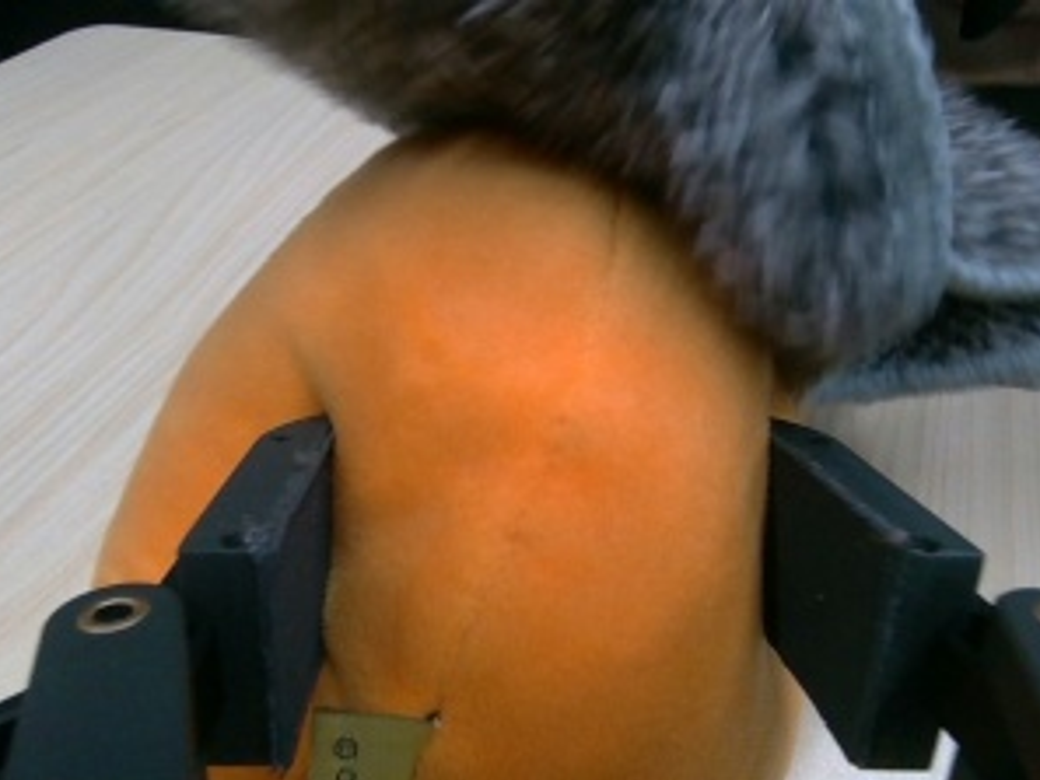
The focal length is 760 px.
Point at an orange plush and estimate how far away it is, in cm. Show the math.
Position in the image: (502, 634)
Edges: (372, 711), (716, 301)
Apparent span = √((716 - 372)² + (711 - 301)²) = 535 px
Real span ≈ 5.6 cm
Depth = focal length · real span / apparent span = 760 · 5.6 / 535 = 8.0 cm
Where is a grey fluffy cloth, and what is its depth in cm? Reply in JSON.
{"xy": [912, 250], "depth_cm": 9.2}
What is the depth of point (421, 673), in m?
0.08
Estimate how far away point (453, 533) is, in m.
0.07
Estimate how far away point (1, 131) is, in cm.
41.3
